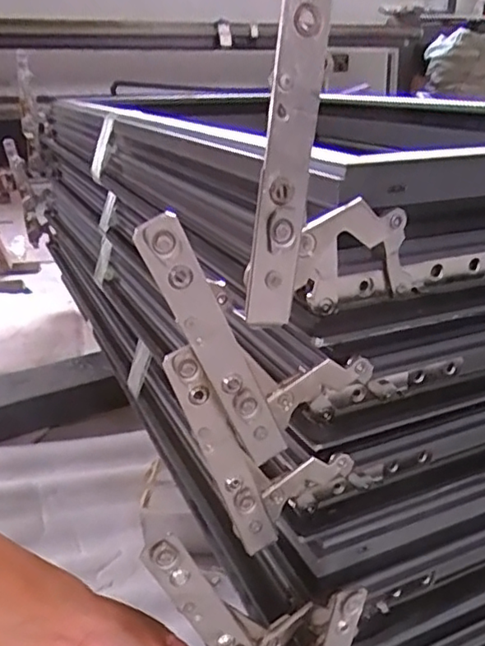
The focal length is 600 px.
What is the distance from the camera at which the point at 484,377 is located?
38.1 centimetres

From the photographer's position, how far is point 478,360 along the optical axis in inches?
15.08

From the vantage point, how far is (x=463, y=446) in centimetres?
42.5

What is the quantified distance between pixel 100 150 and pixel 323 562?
1.787ft

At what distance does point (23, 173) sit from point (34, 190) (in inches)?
2.63

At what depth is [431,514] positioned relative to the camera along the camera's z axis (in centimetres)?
38.9

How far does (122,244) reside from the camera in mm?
787

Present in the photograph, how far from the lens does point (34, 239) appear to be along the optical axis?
4.635ft

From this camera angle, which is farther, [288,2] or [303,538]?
[303,538]

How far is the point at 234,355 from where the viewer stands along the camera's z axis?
0.29 meters

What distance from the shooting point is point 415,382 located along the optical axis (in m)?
0.36

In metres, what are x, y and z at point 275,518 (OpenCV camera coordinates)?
(0.020, 0.117, 0.351)

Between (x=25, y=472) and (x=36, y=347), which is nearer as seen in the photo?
(x=25, y=472)

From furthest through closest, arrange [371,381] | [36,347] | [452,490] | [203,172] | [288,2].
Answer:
[36,347]
[203,172]
[452,490]
[371,381]
[288,2]

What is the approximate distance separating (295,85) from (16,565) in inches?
12.33

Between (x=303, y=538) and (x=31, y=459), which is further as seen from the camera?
(x=31, y=459)

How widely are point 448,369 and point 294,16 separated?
0.23 metres

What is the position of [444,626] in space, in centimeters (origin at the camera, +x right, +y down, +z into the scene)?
(14.4, 21.7, 40.6)

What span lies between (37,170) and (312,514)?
3.653 feet

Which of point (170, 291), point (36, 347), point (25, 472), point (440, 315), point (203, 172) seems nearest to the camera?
point (170, 291)

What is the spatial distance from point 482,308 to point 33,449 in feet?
2.19

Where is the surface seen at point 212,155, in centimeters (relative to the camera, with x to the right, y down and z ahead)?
(-2.0, -11.5, 43.1)

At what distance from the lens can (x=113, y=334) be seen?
83.1cm
